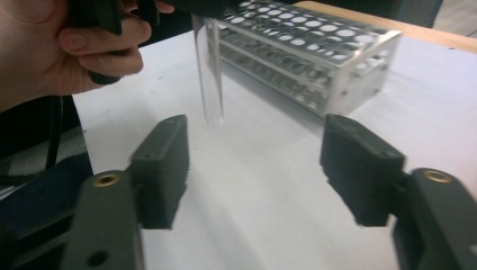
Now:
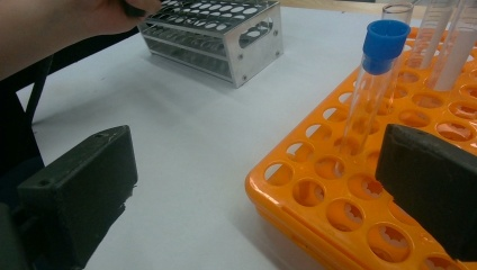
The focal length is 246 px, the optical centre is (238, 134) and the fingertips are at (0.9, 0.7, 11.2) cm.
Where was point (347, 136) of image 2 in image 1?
out of view
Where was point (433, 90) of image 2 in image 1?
out of view
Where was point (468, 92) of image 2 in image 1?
out of view
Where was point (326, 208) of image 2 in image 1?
out of view
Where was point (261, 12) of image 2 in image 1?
[380, 44]
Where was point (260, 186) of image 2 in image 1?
out of view
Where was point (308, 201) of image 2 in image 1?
out of view
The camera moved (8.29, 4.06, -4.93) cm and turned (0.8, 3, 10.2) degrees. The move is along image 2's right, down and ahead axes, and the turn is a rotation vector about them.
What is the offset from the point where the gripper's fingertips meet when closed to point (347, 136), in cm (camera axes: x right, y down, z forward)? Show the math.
Same point in image 1: out of view, so can't triangulate
Estimated depth ≈ 15.1 cm
Right of the camera = (x − centre x) × depth / focal length = (347 − 238) × 15.1 / 246 = 6.7 cm
Down from the camera = (y − centre y) × depth / focal length = (136 − 134) × 15.1 / 246 = 0.1 cm
Offset = (right, down, depth) − fingertips = (6.7, 0.1, 15.1) − (0.9, 0.7, 11.2) = (5.8, -0.6, 3.9) cm
Would the fingertips close on that exact spot? no
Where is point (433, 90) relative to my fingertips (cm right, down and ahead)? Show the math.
Same point in image 1: out of view, so can't triangulate
Estimated depth ≈ 17.8 cm
Right of the camera ≈ 14.4 cm
Down from the camera ≈ -3.2 cm
Offset = (right, down, depth) − fingertips = (14.4, -3.2, 17.8) − (0.9, 0.7, 11.2) = (13.5, -3.9, 6.6) cm
Would the fingertips close on that exact spot? no
